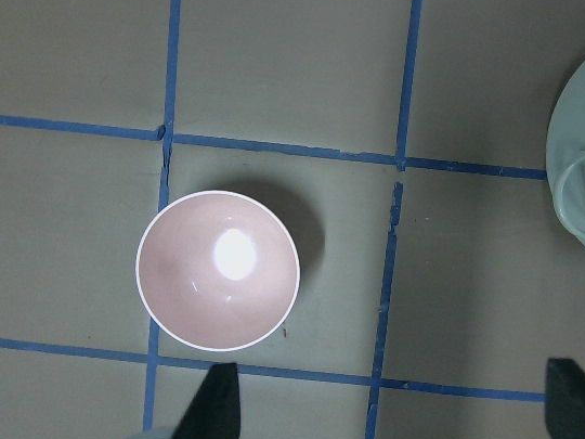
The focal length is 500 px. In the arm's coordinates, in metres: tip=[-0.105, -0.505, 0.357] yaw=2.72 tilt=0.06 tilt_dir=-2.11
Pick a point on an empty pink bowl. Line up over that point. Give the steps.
Empty pink bowl: at (217, 269)
Spot straight below the gripper: (362, 231)
Gap right in the picture ~ -0.151 m
Gap up in the picture ~ -0.035 m
Picture right, in the arm's axes = (cos(yaw), sin(yaw)) = (cos(2.72), sin(2.72)) = (-0.912, 0.409)
Picture up, in the arm's axes = (-sin(yaw), cos(yaw)) = (-0.409, -0.912)
Move = gap right * picture right + gap up * picture up = -0.151 * (-0.912, 0.409) + (-0.035) * (-0.409, -0.912) = (0.152, -0.030) m
Goal = tip + move = (-0.105, -0.505) + (0.152, -0.030) = (0.047, -0.535) m
Length of the move = sqrt(0.152**2 + (-0.030)**2) = 0.155 m
Already lined up (within 0.02 m)? 0.155 >= 0.02, so no
